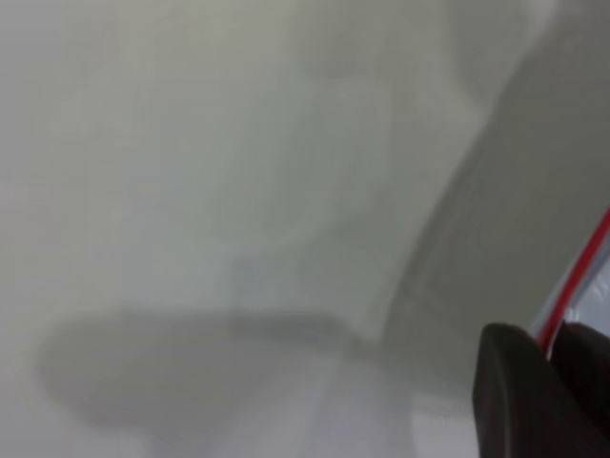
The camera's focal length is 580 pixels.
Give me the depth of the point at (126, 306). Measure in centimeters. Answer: Approximately 17.5 cm.
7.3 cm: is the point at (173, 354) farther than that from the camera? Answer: Yes.
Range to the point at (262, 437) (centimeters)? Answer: Approximately 17.9 cm.
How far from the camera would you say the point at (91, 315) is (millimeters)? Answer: Approximately 178 mm.
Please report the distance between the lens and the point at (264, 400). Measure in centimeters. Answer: Approximately 18.4 cm.
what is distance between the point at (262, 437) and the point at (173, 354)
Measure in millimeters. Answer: Approximately 37 mm.
